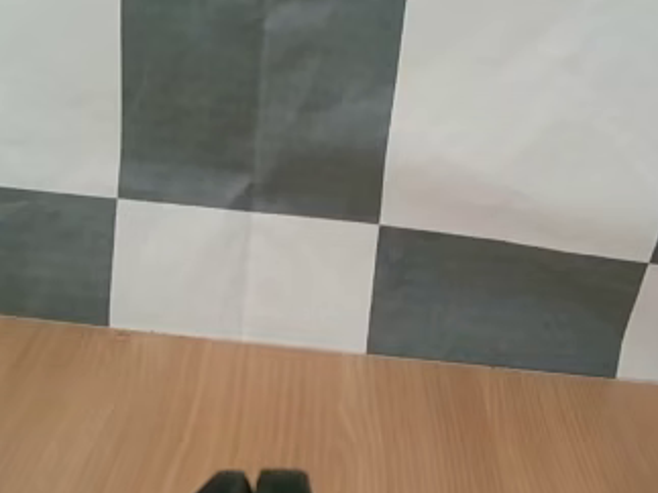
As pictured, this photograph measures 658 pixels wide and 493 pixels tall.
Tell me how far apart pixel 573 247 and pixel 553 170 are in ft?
0.160

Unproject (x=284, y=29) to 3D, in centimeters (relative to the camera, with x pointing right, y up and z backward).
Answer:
(-2.5, 12.0, -44.7)

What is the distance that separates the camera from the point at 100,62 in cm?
45.8

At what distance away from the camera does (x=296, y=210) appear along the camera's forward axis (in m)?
0.476

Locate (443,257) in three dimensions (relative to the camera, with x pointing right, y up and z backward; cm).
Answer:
(6.9, -0.7, -47.6)

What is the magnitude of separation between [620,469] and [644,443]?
3.3cm

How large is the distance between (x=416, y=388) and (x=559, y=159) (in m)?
0.155

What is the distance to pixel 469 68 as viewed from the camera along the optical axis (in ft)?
1.446

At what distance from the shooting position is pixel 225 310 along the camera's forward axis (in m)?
0.491

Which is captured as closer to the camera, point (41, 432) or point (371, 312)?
point (41, 432)

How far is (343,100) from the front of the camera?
1.492ft

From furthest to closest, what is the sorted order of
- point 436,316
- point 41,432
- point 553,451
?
point 436,316 → point 553,451 → point 41,432

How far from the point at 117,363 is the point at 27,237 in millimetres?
99

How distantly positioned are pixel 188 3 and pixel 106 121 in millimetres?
83

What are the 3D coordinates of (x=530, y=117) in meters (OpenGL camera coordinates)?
(0.113, 0.072, -0.443)

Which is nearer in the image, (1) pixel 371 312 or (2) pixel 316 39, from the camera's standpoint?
(2) pixel 316 39

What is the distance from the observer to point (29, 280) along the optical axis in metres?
0.489

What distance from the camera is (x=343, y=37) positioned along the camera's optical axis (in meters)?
0.445

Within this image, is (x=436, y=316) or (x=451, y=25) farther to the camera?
(x=436, y=316)

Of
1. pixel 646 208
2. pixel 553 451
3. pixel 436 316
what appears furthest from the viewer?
pixel 436 316

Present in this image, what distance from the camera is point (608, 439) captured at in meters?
0.435

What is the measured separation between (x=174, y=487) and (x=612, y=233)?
0.924ft

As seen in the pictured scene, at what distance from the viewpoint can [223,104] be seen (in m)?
0.461
